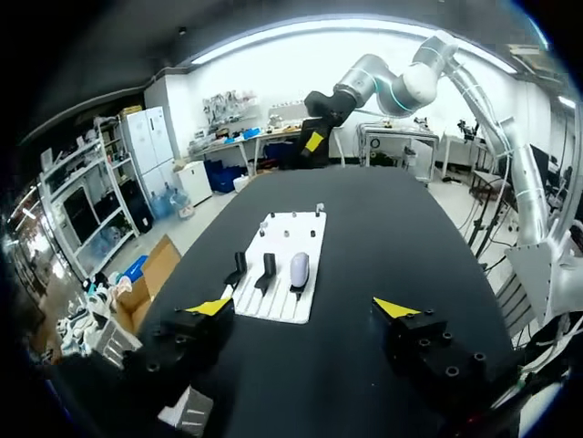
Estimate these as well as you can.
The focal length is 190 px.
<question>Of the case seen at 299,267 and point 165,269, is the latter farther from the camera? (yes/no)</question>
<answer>yes</answer>
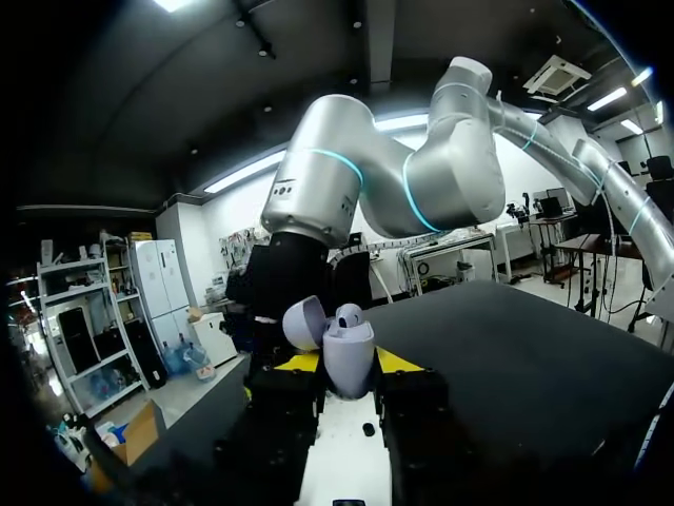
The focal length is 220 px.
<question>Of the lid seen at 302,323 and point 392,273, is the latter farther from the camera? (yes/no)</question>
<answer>yes</answer>
